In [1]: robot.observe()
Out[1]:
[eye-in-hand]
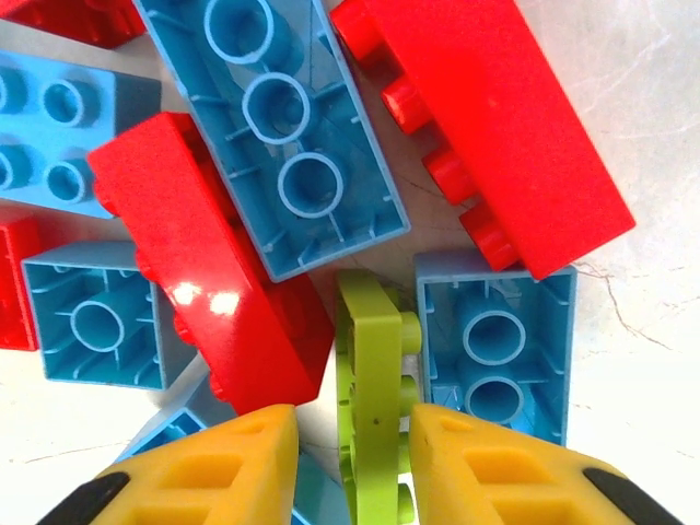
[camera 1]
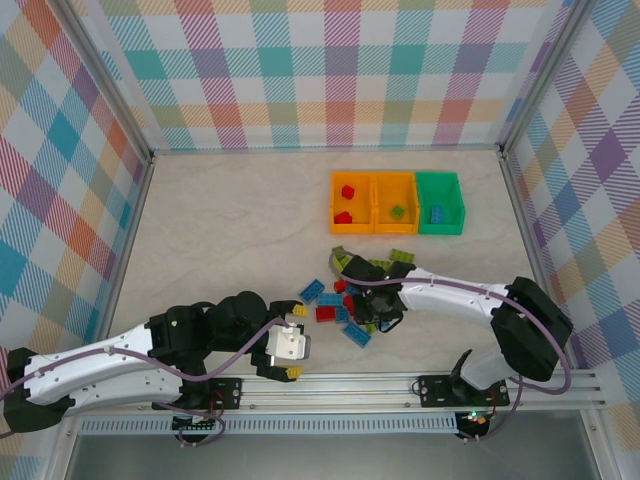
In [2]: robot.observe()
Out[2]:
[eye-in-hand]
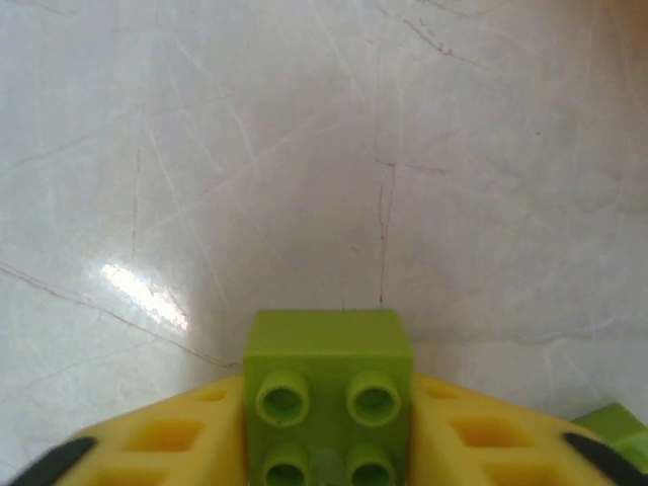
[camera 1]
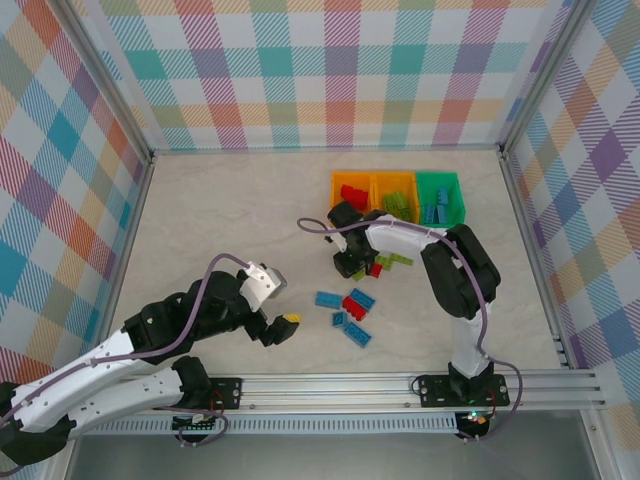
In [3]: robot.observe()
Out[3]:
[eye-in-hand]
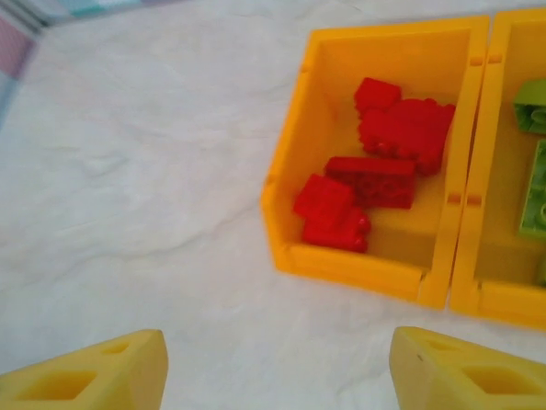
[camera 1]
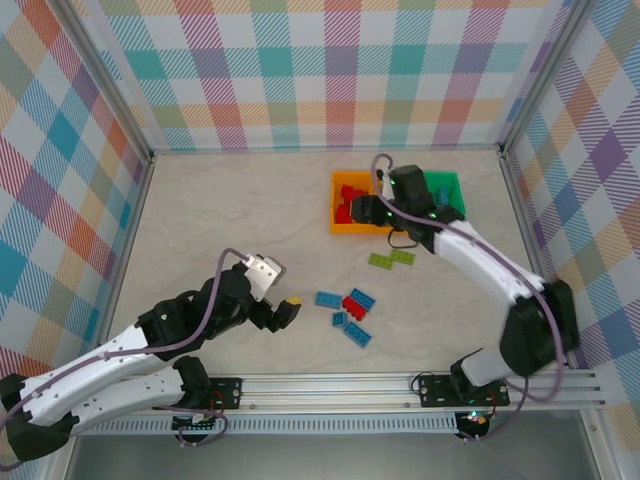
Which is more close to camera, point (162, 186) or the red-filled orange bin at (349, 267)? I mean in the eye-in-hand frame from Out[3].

In the depth comparison of point (162, 186) and the red-filled orange bin at (349, 267), the closer one is the red-filled orange bin at (349, 267).

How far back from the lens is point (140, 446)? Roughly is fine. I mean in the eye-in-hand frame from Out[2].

The estimated depth of point (140, 446) from the camera is 7 centimeters.

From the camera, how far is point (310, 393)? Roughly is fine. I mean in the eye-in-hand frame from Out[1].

The estimated depth of point (310, 393) from the camera is 9 centimeters.

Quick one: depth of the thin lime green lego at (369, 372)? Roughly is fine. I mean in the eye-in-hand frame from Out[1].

The distance between the lens and the thin lime green lego at (369, 372) is 8 centimeters.

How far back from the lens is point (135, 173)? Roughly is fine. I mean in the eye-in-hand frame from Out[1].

Measured from the camera, point (135, 173) is 8 centimeters away.

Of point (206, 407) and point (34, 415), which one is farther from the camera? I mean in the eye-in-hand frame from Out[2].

Of point (34, 415) and point (206, 407), the one with the larger depth is point (34, 415).

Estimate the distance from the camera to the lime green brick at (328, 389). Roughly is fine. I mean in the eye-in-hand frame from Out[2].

The lime green brick at (328, 389) has a depth from the camera of 7 centimeters.

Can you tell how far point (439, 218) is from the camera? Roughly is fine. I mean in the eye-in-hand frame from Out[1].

The camera sees point (439, 218) at a depth of 11 centimeters.

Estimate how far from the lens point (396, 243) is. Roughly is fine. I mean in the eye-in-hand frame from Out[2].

Measured from the camera, point (396, 243) is 9 centimeters away.

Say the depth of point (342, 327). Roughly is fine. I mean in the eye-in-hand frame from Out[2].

Measured from the camera, point (342, 327) is 8 centimeters away.

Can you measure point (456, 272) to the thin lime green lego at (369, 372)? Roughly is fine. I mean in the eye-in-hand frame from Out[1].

The segment joining point (456, 272) and the thin lime green lego at (369, 372) has a length of 3 centimeters.

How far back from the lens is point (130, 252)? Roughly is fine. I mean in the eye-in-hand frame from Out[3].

The distance between the lens and point (130, 252) is 38 centimeters.

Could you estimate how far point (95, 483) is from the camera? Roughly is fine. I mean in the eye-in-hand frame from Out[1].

In camera coordinates, point (95, 483) has a depth of 6 centimeters.

